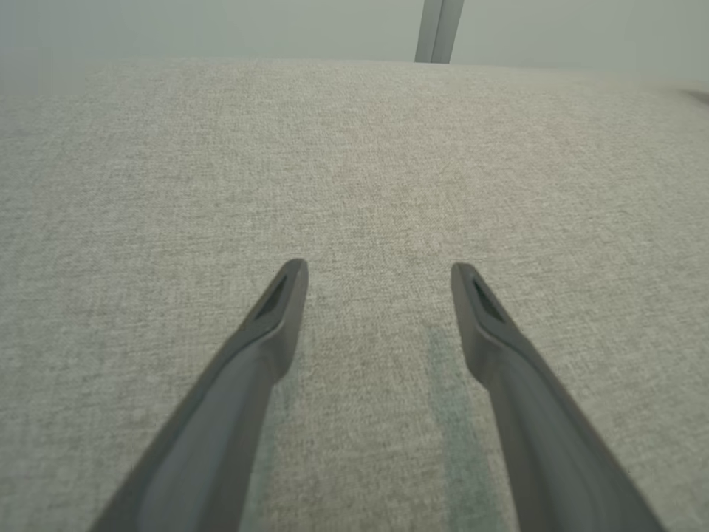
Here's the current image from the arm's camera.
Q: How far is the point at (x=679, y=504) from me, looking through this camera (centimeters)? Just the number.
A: 8.9
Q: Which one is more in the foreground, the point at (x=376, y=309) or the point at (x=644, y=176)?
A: point at (x=376, y=309)
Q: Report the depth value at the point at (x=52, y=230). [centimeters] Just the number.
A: 13.2
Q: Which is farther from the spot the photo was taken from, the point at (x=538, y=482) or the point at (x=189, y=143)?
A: point at (x=189, y=143)
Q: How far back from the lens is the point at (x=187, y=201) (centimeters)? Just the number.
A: 14.7
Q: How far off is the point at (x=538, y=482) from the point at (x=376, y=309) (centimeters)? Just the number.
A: 7.0
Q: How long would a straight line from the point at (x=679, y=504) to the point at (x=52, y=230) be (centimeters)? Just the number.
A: 21.6
